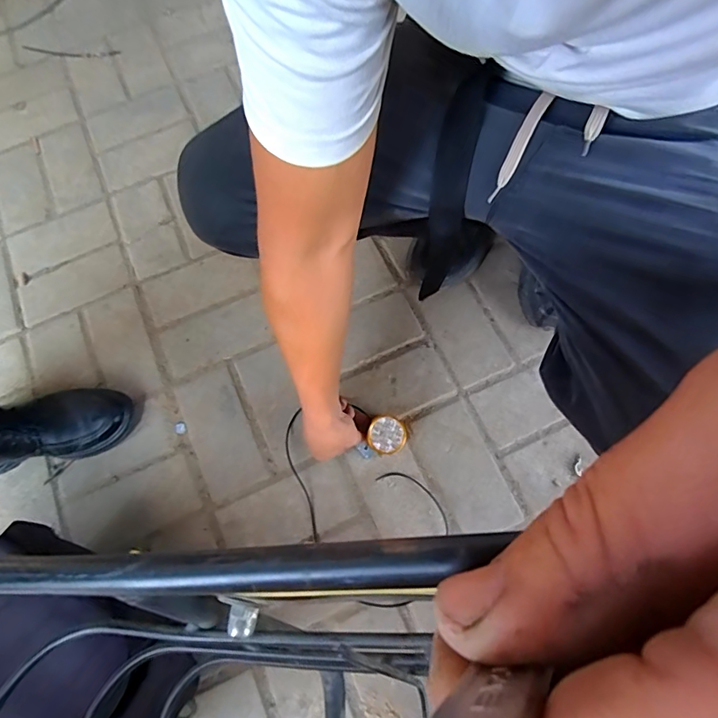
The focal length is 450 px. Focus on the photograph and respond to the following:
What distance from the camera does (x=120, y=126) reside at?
34.05 inches

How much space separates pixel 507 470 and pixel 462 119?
0.46m

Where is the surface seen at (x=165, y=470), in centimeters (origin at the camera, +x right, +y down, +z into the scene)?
(-28.3, 16.4, 65.9)

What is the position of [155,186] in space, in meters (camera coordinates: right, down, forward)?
(-0.368, -0.312, 0.813)

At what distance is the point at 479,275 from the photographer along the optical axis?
28.65 inches

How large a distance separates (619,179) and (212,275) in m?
0.61

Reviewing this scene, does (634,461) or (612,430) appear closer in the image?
(634,461)

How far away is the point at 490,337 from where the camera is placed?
0.70m

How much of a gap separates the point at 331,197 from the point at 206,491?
1.607ft

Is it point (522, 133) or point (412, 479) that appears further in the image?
point (412, 479)

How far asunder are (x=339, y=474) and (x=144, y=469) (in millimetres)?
288

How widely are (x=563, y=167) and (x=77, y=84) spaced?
996mm

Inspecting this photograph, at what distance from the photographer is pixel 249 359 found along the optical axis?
0.71m

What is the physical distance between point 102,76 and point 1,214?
350mm

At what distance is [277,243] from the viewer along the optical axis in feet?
1.18

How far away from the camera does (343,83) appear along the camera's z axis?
25.5cm

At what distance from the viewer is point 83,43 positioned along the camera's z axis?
3.113 feet

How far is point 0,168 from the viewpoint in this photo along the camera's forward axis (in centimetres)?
84.6

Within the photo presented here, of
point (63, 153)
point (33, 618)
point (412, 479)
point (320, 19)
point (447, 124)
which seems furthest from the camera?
point (63, 153)

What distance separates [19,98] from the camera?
0.89m

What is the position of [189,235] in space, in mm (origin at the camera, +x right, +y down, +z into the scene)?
(-292, -213, 777)

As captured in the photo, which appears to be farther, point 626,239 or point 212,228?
point 212,228

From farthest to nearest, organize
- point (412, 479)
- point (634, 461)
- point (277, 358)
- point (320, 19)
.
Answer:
point (277, 358), point (412, 479), point (320, 19), point (634, 461)
